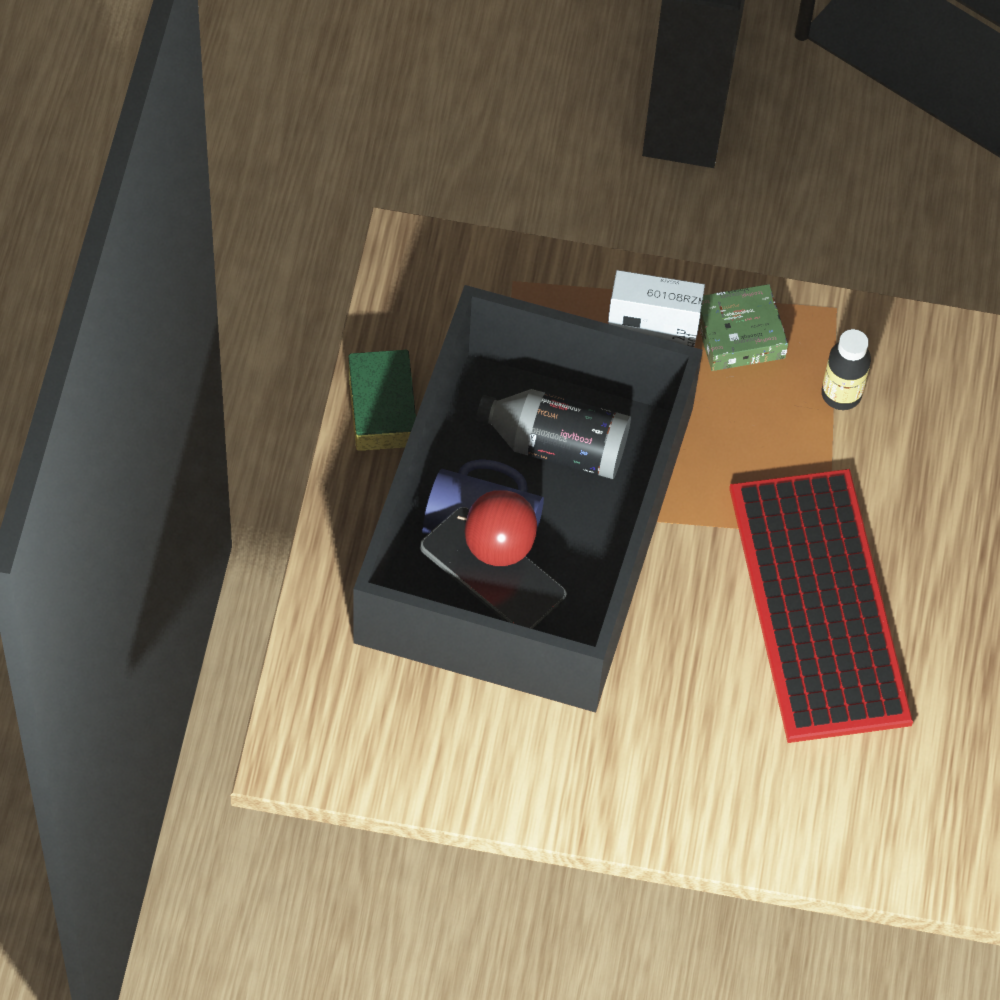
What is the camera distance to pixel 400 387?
365.7cm

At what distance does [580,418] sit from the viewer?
360.8 centimetres

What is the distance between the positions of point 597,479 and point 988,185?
1.47 m

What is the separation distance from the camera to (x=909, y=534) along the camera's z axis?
143.21 inches

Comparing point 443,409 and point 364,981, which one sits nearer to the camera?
point 443,409

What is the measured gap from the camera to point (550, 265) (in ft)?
12.42

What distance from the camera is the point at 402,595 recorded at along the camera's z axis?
344.3 centimetres

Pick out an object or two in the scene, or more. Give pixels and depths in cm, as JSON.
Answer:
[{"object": "keyboard", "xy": [820, 606], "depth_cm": 357.4}]

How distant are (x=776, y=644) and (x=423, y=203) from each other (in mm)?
1492

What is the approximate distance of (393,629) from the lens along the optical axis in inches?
137.60

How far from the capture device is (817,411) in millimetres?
3707

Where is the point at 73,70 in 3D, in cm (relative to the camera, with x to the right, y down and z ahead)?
(-61.4, -61.8, 496.4)

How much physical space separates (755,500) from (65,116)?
5.451 ft

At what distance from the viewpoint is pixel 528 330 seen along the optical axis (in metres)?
3.64

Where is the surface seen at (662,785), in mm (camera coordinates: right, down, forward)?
(164, 288, 3484)

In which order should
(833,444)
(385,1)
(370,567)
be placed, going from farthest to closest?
(385,1) → (833,444) → (370,567)

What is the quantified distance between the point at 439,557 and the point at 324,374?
1256 millimetres
